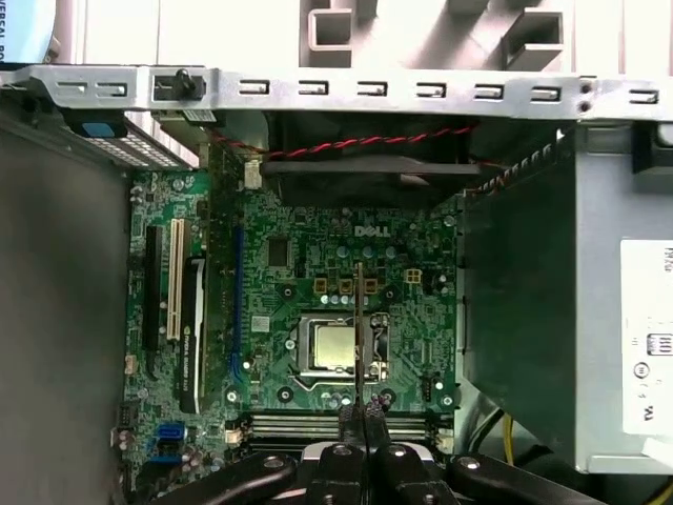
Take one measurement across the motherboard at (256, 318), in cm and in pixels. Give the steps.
Real size ≈ 24.4 cm
Edge pixels: (127, 317), (455, 322)
Apparent size = √((455 − 127)² + (322 − 317)²) = 328 px
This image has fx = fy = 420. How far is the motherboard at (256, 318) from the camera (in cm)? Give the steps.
Depth = focal length × real size ÷ apparent size = 420 × 24.4 ÷ 328 = 31.2 cm
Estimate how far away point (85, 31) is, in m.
0.327
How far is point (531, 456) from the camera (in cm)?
31.5
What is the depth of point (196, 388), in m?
0.237
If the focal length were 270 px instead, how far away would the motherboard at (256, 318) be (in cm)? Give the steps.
Depth = focal length × real size ÷ apparent size = 270 × 24.4 ÷ 328 = 20.1 cm
